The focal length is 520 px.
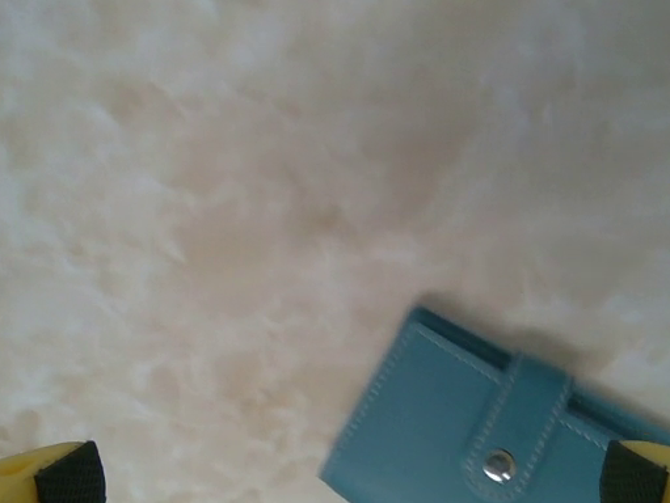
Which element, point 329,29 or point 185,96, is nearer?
point 329,29

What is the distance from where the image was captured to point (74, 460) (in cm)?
8.5

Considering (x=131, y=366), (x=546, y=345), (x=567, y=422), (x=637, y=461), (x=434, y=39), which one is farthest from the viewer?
(x=131, y=366)

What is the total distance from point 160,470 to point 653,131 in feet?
0.837

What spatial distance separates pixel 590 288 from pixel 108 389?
23.3 centimetres

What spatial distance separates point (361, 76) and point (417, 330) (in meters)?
0.115

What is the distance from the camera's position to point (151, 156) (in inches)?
10.83

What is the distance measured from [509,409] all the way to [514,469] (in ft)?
0.062

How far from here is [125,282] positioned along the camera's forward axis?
27.1cm

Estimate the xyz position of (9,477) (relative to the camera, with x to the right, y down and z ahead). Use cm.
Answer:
(-4.8, 3.4, 7.6)

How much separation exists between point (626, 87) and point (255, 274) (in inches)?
6.59

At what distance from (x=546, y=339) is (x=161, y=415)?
0.181m

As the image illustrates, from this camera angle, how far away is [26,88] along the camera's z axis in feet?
1.069

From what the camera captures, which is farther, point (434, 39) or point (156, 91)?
point (156, 91)

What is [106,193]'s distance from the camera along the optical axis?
0.285 meters

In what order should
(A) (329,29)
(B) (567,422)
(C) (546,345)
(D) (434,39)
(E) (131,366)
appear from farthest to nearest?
1. (E) (131,366)
2. (A) (329,29)
3. (D) (434,39)
4. (C) (546,345)
5. (B) (567,422)

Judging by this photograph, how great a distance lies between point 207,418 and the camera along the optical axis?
0.239 meters

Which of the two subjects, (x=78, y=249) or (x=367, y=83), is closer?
(x=367, y=83)

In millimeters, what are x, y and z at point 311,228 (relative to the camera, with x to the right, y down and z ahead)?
(-10, -10, 230)

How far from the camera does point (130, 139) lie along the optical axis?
283 millimetres

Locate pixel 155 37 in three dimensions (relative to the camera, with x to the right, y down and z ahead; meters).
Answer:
(-0.097, -0.116, 0.285)

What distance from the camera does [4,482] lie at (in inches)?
2.90

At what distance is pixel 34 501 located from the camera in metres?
0.075
